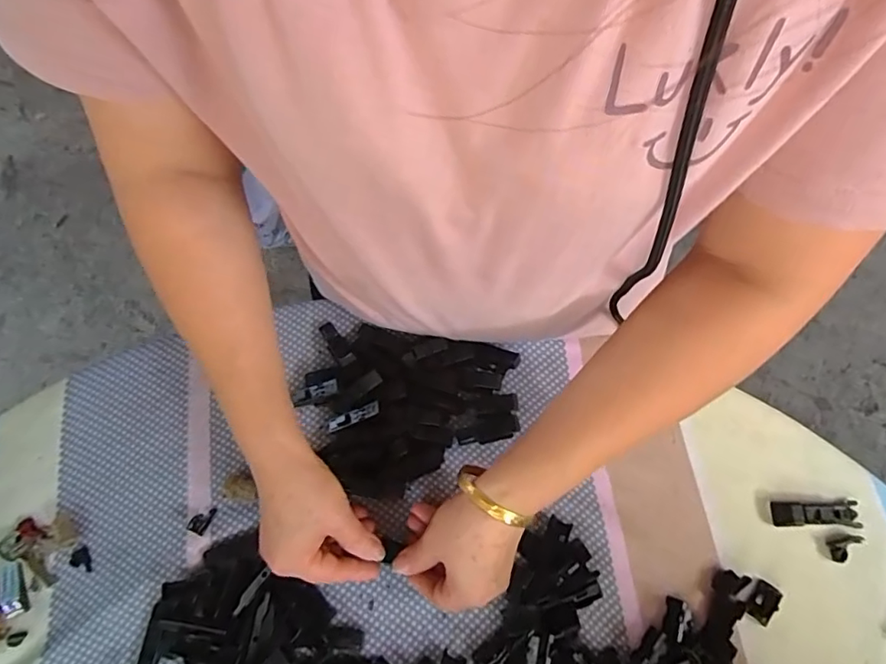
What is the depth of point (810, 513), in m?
0.415
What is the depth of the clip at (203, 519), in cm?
42.5
